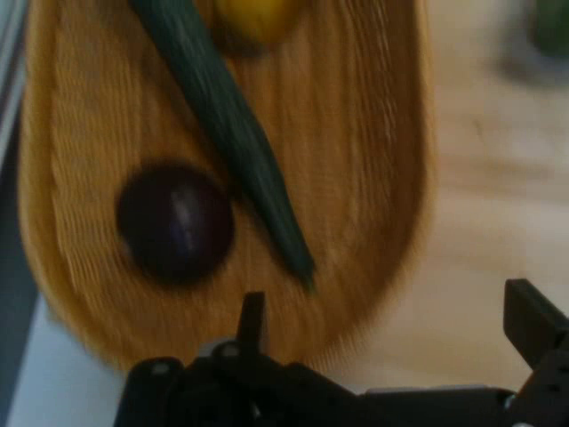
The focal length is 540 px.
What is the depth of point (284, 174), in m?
0.384
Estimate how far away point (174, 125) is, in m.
0.404
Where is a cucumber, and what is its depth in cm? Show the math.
Location: (174, 24)
Endpoints: (216, 146), (258, 122)
Apparent size = sqrt((258 - 216)^2 + (146 - 122)^2) = 48 px
True size ≈ 3.3 cm
Depth = focal length * true size / apparent size = 540 * 3.3 / 48 = 37.1 cm
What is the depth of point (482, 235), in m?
0.365
